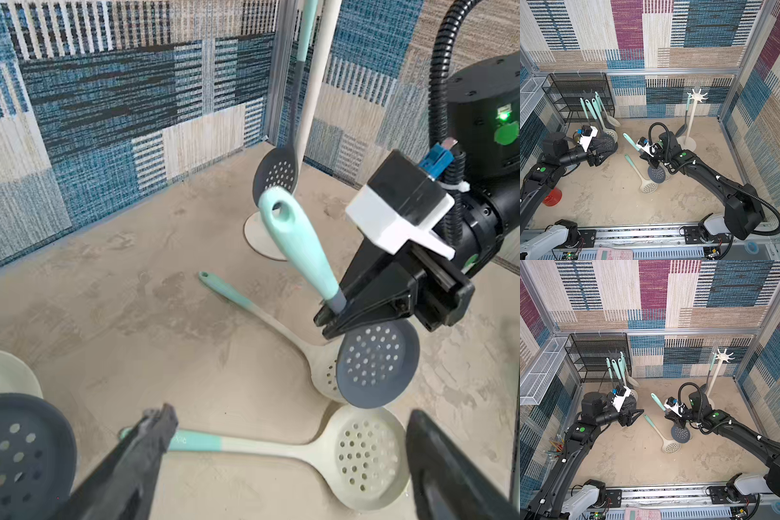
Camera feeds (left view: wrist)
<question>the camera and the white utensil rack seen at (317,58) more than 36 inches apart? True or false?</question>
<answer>False.</answer>
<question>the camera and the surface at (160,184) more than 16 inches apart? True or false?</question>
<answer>True.</answer>
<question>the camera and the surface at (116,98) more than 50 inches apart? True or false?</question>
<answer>False.</answer>
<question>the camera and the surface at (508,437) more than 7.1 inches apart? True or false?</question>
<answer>True.</answer>
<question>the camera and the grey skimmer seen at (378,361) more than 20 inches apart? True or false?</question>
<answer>False.</answer>
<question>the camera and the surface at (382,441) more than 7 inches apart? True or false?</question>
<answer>True.</answer>
